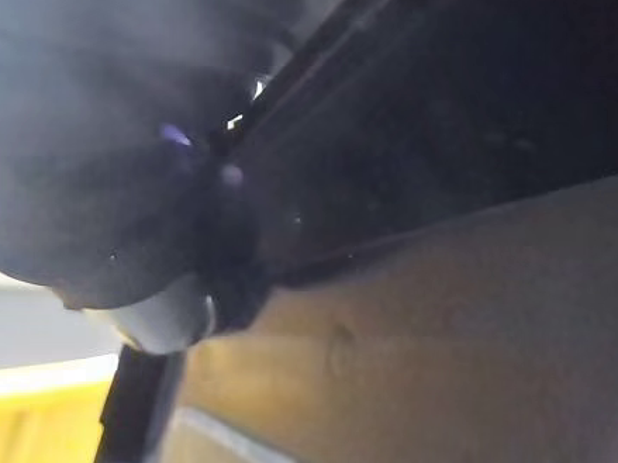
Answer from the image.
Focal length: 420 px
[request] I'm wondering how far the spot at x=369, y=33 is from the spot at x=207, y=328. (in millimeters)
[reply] 79
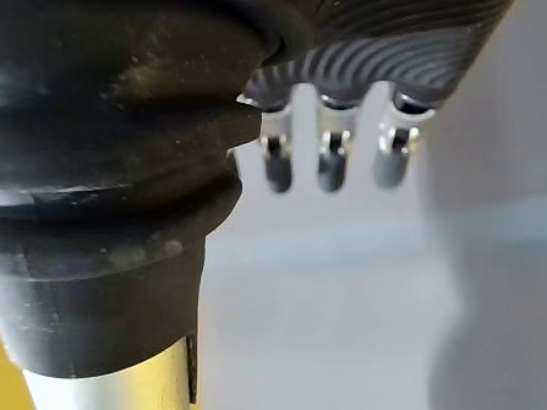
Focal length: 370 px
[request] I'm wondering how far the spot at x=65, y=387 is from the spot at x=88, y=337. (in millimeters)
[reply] 15
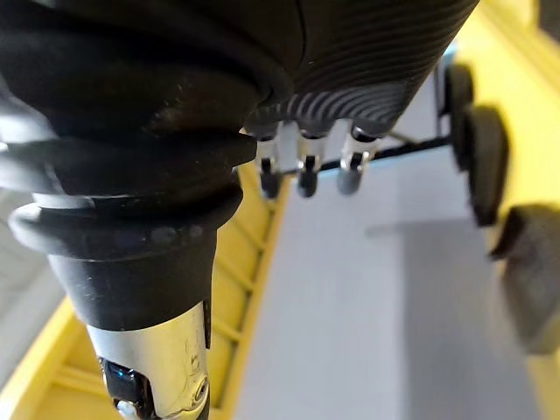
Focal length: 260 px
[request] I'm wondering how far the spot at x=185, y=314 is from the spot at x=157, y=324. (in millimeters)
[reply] 8
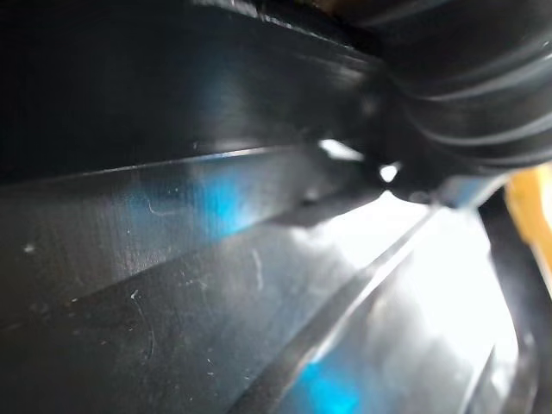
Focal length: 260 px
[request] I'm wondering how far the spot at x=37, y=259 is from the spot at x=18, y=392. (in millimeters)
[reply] 33
